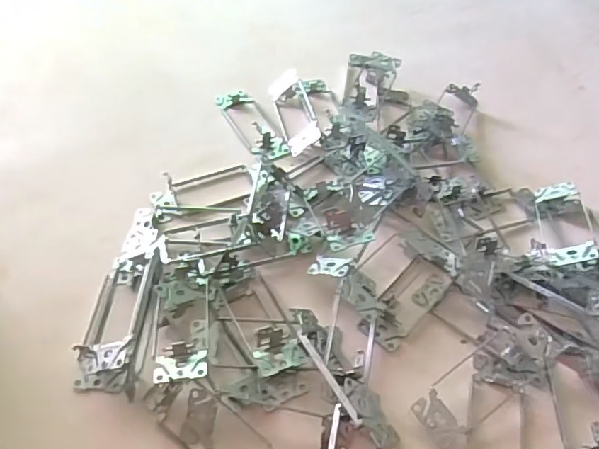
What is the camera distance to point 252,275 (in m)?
0.408

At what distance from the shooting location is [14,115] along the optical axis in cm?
51.9

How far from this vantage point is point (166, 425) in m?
0.339

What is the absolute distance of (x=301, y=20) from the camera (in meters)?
0.633

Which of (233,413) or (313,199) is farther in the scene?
(313,199)

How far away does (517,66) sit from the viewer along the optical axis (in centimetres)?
59.6

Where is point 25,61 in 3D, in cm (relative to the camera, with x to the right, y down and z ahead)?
(-29.8, -17.8, 57.4)

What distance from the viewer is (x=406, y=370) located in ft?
1.210

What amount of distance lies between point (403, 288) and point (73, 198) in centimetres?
29.2

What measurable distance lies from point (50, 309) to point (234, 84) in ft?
0.947

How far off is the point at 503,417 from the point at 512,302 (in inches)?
3.63

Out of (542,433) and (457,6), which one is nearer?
(542,433)

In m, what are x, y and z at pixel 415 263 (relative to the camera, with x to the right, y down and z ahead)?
(0.092, 0.031, 0.419)

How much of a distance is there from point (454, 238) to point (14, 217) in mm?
365

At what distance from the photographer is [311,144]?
0.501 m

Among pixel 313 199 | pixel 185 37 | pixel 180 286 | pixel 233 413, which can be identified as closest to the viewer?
pixel 233 413

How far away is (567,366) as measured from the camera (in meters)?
0.369

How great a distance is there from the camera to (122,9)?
648 mm

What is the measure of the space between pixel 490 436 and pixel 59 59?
55.4cm

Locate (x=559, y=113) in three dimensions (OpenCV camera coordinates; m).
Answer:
(0.272, -0.116, 0.552)

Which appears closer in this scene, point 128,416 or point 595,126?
point 128,416

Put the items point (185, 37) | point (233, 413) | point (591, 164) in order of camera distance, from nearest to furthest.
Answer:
1. point (233, 413)
2. point (591, 164)
3. point (185, 37)

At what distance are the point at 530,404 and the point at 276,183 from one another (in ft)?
0.838
